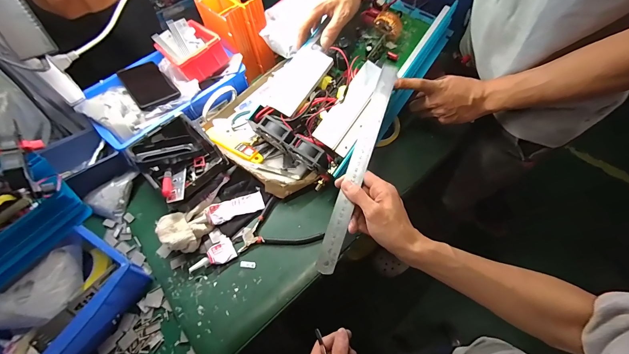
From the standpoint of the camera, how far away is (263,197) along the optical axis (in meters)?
0.528

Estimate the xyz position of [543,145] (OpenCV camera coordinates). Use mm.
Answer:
(402, -55, 504)

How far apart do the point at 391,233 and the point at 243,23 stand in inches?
20.01

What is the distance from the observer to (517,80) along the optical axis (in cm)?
44.1

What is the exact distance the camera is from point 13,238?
15.18 inches

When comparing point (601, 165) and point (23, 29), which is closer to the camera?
point (23, 29)

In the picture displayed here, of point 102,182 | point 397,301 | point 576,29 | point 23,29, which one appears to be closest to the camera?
point 576,29

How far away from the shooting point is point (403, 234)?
372mm

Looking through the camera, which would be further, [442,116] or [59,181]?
[442,116]

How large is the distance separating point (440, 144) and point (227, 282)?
1.539 feet

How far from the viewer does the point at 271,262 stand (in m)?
0.473

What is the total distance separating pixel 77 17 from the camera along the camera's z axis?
88.5cm

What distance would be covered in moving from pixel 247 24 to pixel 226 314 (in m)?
0.547

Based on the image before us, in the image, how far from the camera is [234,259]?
0.479 metres

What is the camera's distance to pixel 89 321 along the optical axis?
0.384 meters

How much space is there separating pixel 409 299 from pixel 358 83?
35.49 inches

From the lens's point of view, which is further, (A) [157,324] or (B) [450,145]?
(B) [450,145]

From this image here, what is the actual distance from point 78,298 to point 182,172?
235 millimetres

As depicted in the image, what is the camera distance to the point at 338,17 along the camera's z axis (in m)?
0.493

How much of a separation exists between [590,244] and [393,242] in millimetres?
800

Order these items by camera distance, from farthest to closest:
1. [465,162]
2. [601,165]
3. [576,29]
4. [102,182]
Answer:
[601,165] > [465,162] > [102,182] > [576,29]

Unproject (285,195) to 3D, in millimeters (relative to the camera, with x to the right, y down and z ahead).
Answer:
(-51, 33, 513)

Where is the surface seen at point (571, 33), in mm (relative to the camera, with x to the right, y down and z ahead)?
(335, -187, 371)
